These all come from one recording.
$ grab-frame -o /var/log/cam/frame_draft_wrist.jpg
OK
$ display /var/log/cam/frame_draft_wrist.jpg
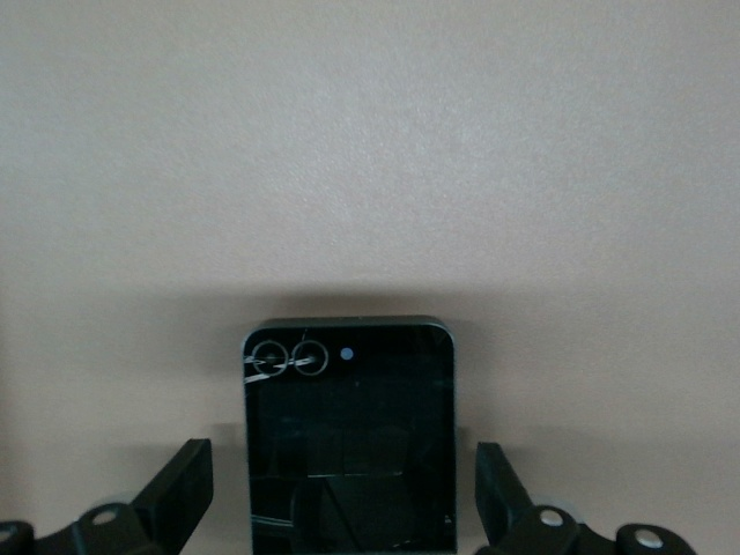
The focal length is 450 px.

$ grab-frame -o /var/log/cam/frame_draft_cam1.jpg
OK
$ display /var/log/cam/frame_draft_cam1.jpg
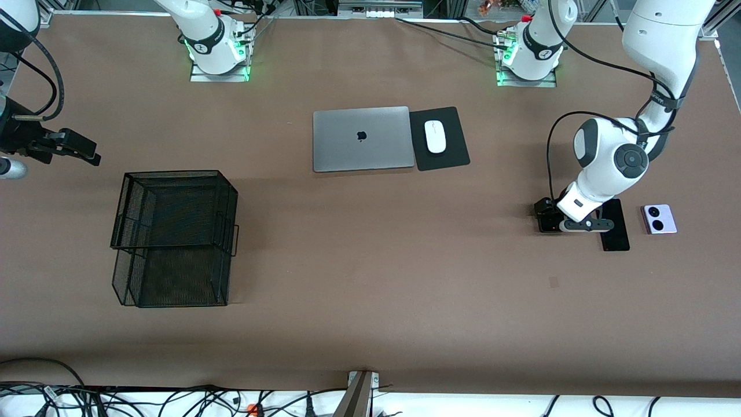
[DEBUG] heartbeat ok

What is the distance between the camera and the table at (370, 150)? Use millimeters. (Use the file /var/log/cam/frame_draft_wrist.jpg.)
154 millimeters
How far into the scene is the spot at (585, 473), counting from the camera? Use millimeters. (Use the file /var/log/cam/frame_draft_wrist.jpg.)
165 millimeters
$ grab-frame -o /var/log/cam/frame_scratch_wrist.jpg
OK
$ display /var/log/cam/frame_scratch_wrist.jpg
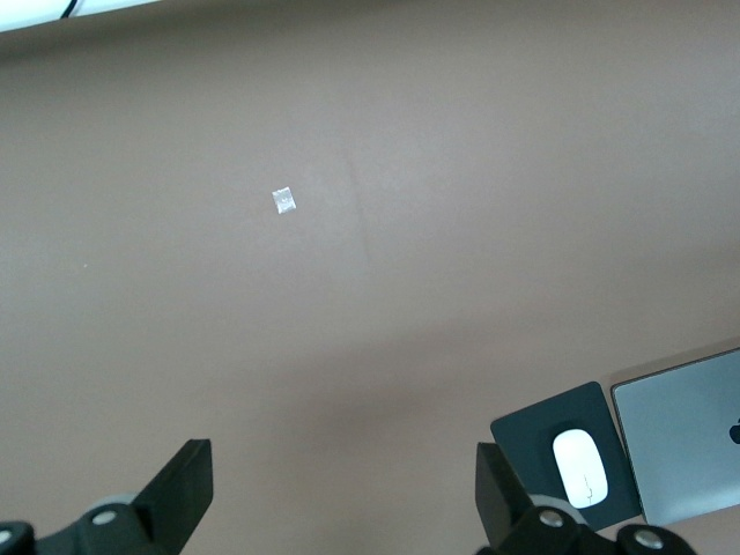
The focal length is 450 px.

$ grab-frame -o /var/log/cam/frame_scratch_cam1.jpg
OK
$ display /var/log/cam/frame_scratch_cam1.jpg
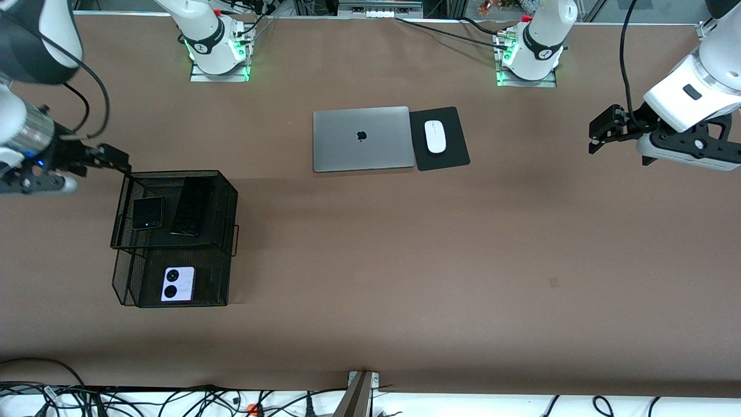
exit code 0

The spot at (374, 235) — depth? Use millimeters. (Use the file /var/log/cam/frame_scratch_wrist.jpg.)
593 millimeters
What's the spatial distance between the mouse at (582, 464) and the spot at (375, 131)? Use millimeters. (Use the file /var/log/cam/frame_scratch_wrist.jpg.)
526 millimeters
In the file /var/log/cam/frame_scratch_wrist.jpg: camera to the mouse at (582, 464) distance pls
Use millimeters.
604 millimeters
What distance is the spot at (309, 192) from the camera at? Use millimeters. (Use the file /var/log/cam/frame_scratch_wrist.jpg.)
588 millimeters
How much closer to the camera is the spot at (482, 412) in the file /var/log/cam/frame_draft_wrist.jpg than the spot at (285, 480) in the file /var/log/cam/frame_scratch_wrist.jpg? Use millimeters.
453 millimeters
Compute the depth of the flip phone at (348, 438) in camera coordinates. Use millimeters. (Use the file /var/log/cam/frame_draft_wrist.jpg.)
146 millimeters
